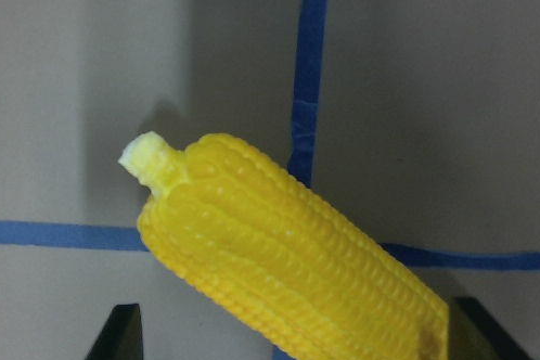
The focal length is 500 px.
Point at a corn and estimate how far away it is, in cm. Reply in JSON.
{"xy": [293, 260], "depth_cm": 16.5}
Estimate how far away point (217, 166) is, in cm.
16.4
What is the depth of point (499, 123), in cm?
20.6
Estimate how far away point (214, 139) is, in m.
0.173
